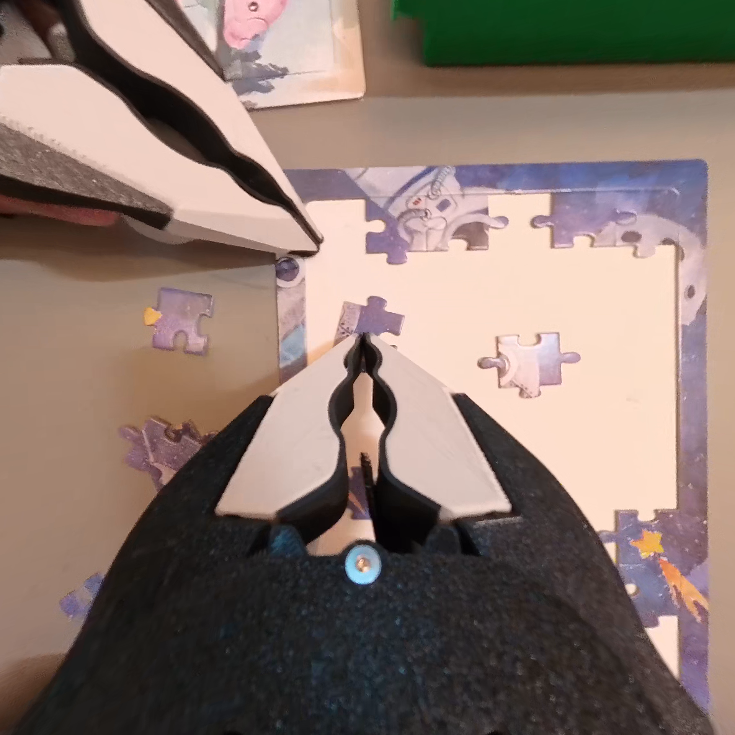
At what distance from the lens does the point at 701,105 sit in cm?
15.4

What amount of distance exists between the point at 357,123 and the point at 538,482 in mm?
177

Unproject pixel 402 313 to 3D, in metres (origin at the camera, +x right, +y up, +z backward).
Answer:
(0.018, 0.027, -0.158)

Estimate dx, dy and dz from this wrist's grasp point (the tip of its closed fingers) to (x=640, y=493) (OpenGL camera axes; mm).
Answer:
(141, -80, -7)

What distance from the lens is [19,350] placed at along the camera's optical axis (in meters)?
0.16

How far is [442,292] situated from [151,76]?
0.437 ft

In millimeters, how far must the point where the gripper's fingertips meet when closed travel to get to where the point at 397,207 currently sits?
68

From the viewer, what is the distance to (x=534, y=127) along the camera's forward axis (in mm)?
155

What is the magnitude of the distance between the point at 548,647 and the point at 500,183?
0.585ft

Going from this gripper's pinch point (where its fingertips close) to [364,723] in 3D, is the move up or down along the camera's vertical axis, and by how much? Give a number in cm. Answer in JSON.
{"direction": "down", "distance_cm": 5.8}

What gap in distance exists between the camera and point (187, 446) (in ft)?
0.52

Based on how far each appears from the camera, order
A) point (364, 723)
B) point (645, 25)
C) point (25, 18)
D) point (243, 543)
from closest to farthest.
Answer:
point (364, 723) < point (243, 543) < point (25, 18) < point (645, 25)

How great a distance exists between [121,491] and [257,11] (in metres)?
0.25

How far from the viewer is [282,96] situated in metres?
0.15

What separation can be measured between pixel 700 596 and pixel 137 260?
33.5 cm

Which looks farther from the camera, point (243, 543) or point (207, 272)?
point (207, 272)

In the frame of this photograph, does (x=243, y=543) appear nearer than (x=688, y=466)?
Yes

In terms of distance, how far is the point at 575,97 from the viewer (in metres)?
0.15

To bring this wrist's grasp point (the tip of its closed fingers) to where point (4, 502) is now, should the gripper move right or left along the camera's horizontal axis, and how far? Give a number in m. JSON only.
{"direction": "left", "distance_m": 0.187}

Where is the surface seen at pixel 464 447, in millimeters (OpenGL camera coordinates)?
(24, -20, -78)

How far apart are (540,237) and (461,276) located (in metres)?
0.04

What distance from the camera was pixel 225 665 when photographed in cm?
4.1

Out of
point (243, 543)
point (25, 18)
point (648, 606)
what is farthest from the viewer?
point (648, 606)

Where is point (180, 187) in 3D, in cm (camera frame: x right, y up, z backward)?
(-6.1, 5.9, -10.1)

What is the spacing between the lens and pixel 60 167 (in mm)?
81

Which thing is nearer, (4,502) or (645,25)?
(645,25)

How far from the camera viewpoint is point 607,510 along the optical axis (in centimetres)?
15.9
